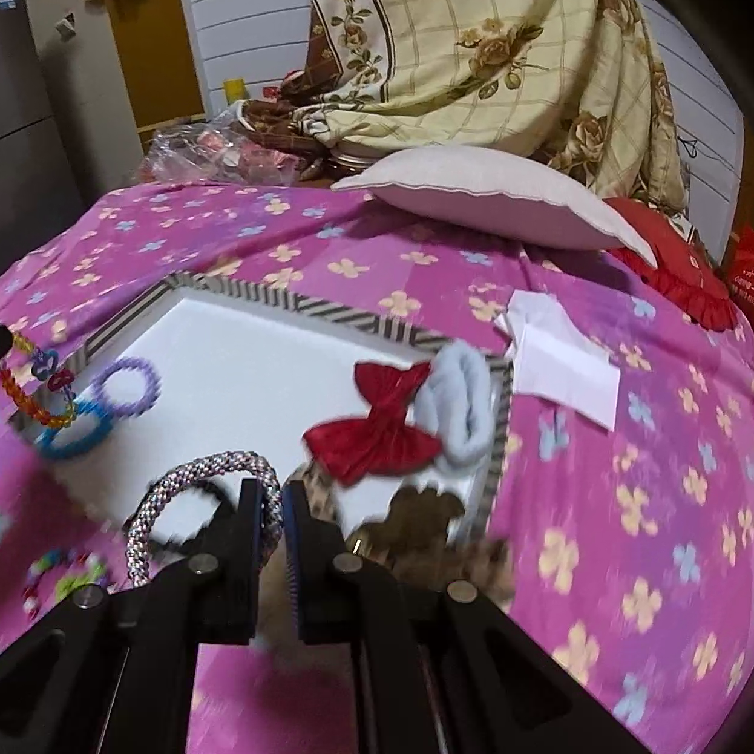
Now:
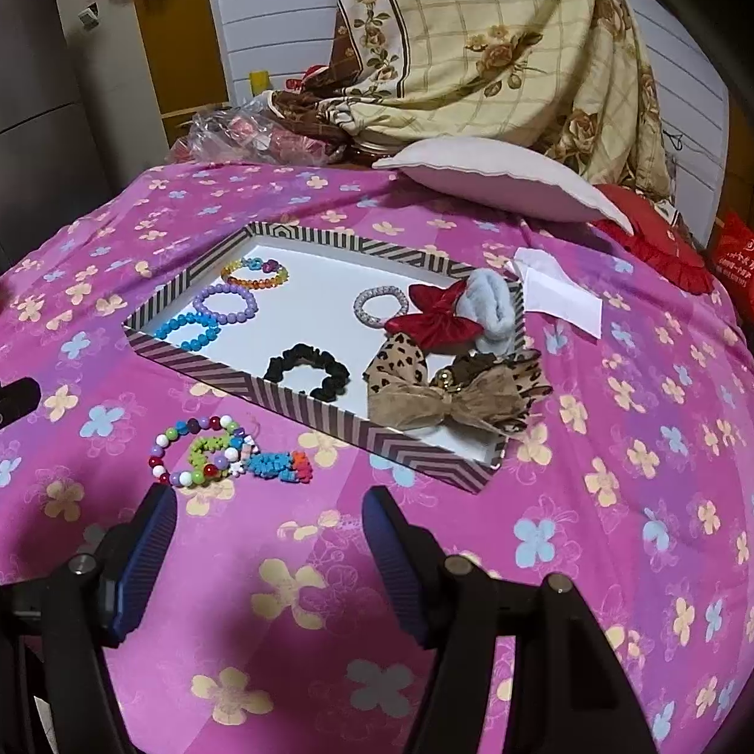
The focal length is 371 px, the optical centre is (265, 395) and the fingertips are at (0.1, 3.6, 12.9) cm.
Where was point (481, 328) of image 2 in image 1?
[440, 447]
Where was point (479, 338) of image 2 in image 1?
[438, 457]
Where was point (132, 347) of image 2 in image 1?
[29, 438]
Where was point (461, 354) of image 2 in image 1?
[405, 485]
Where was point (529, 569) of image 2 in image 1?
out of view
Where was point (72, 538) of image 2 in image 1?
out of view
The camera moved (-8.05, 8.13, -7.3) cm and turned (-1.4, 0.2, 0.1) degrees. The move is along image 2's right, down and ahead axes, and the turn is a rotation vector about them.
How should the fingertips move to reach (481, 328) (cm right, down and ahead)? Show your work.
In image 1: (440, 447)
Lens distortion: too large to triangulate
Estimated depth ≈ 26.9 cm
Right of the camera ≈ 18.0 cm
Down from the camera ≈ -5.6 cm
From the fingertips = (right, down, depth) − fingertips = (18.0, -5.6, 26.9) − (0.1, 3.6, 12.9) = (17.9, -9.2, 14.0) cm
Between the fingers? no
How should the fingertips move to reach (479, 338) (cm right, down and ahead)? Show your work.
In image 1: (438, 457)
Lens distortion: too large to triangulate
Estimated depth ≈ 27.9 cm
Right of the camera ≈ 18.4 cm
Down from the camera ≈ -4.9 cm
From the fingertips = (right, down, depth) − fingertips = (18.4, -4.9, 27.9) − (0.1, 3.6, 12.9) = (18.3, -8.5, 15.0) cm
Between the fingers? no
